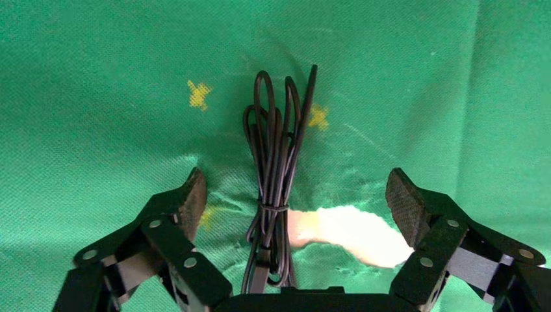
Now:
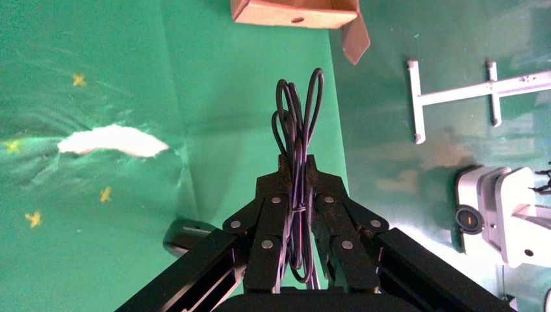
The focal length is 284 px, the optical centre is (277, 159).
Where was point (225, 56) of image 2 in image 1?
out of view
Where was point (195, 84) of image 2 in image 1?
[495, 150]
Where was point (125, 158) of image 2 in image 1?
[353, 267]
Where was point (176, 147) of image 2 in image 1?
hidden
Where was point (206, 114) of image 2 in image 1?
[496, 207]
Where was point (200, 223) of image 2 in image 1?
out of view
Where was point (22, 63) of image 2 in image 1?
[245, 78]
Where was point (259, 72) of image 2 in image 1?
out of view
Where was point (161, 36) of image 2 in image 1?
[466, 52]
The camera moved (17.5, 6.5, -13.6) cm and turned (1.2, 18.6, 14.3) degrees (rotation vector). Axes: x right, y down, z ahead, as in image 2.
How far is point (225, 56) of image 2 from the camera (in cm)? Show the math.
Match in image 1: out of view, so can't triangulate
Depth ≈ 37.5 cm
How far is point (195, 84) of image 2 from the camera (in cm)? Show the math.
Match in image 1: (495, 150)
Lens distortion: small
Without the rotation = (495, 150) rotated by (-1.2, -18.6, -14.3) degrees = (368, 122)
Parallax in x = 368 − 195 = 173 px
Pixels from centre = 368 − 277 = 91 px
Depth = (focal length × move right − pixels from centre × move ahead) ÷ parallax = (284 × 17.5 − 91 × (-13.6)) ÷ 173 = (4970 − (-1237.6)) ÷ 173 = 6207.6 ÷ 173 = 35.9 cm
